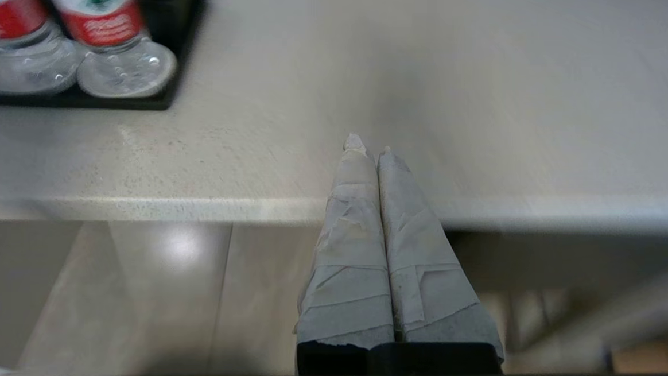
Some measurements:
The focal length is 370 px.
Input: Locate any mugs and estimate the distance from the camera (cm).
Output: Not visible.
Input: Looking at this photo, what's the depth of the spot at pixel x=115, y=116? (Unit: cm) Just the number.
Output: 38.5
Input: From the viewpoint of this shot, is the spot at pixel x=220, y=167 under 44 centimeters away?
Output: Yep.
